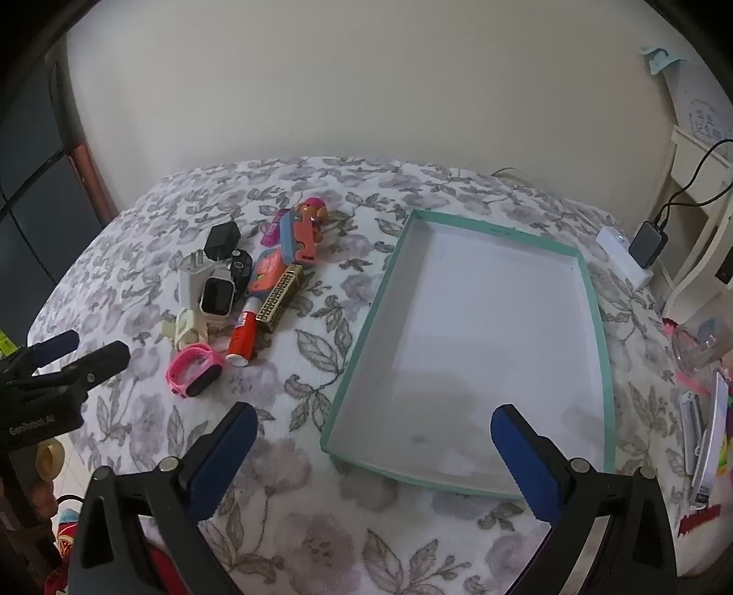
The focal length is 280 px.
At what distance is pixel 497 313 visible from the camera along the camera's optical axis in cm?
26.6

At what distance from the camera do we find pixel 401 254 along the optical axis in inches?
12.52

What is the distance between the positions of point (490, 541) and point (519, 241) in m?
0.328

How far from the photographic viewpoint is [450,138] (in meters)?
0.459

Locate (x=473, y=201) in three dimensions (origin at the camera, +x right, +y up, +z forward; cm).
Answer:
(16.2, 19.3, 40.0)

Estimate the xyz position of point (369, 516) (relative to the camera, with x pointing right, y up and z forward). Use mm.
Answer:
(-1, -139, 168)

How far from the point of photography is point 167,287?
32.3 centimetres

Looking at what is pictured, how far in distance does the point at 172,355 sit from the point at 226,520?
18.7 centimetres

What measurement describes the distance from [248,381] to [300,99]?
594 millimetres

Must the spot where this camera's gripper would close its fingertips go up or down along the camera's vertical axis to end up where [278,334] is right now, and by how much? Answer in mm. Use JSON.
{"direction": "up", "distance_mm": 25}

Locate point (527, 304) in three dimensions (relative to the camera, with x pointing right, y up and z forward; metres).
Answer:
(0.169, 0.020, 0.272)

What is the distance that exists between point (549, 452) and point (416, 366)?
17.3cm

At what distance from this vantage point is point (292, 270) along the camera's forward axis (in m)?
0.292

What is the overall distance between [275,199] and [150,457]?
0.424m

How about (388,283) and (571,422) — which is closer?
(571,422)

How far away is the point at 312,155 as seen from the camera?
57.0 cm

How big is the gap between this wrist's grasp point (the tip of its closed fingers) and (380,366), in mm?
111

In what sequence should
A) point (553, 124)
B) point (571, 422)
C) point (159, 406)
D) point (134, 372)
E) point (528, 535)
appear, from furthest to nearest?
1. point (553, 124)
2. point (134, 372)
3. point (159, 406)
4. point (571, 422)
5. point (528, 535)

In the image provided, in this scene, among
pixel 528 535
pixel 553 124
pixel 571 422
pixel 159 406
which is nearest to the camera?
pixel 528 535

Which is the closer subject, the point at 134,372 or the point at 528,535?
the point at 528,535

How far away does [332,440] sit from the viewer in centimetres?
20.2

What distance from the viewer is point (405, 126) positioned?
46.7 cm

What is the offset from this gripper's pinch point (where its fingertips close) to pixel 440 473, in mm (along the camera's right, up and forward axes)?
(50, -76, 55)

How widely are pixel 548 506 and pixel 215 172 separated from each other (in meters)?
0.822

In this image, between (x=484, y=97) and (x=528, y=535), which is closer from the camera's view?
(x=528, y=535)

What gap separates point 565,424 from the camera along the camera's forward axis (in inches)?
7.61

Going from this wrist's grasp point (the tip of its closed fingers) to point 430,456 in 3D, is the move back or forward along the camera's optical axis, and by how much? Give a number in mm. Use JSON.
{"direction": "forward", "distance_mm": 63}
